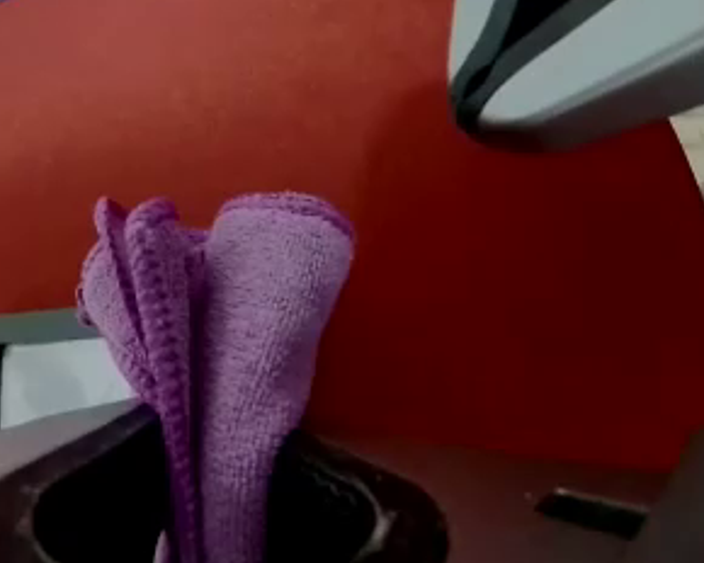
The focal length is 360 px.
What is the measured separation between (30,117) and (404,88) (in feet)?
0.799

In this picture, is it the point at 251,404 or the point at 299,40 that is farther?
the point at 299,40

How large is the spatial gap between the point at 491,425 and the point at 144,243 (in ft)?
0.447

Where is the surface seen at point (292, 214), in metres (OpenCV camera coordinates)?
(-0.014, -0.017, 0.091)

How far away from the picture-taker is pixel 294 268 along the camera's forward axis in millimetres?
88

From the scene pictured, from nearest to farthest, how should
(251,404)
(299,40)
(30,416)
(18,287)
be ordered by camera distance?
(251,404) → (30,416) → (18,287) → (299,40)

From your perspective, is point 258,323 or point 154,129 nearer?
point 258,323

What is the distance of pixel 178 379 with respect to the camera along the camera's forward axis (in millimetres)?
72

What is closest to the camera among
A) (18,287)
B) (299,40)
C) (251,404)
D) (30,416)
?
(251,404)

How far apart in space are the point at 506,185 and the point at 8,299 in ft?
0.833

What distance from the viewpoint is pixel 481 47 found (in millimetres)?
87

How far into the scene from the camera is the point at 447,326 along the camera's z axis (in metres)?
0.151

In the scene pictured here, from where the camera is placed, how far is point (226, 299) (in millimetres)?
85

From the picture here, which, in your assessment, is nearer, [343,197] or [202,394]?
[202,394]

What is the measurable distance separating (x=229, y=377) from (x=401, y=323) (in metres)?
0.085

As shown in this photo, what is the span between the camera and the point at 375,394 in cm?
14.4

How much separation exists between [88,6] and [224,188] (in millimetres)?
240

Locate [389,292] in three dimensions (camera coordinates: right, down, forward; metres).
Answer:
(0.015, 0.004, 0.153)

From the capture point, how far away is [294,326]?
0.283 feet

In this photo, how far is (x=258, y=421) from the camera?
76 millimetres

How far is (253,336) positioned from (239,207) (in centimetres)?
3.4

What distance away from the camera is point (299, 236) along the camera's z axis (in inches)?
3.54

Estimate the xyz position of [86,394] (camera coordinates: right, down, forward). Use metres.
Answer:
(-0.104, 0.052, 0.123)
